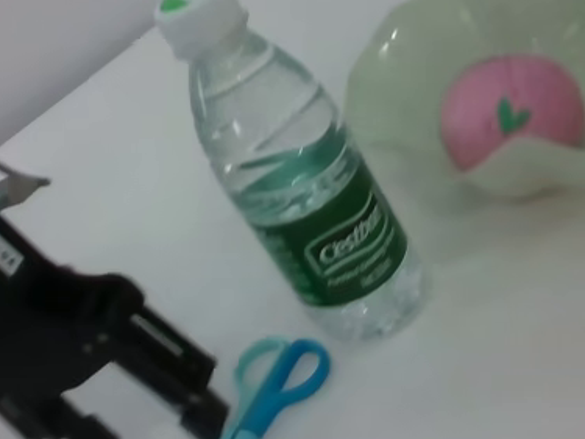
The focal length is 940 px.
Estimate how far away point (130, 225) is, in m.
0.62
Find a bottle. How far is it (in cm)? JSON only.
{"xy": [283, 155], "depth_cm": 36.2}
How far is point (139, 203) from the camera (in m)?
0.64
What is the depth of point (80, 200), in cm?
68.1
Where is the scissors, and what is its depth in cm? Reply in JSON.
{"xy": [265, 399], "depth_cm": 42.4}
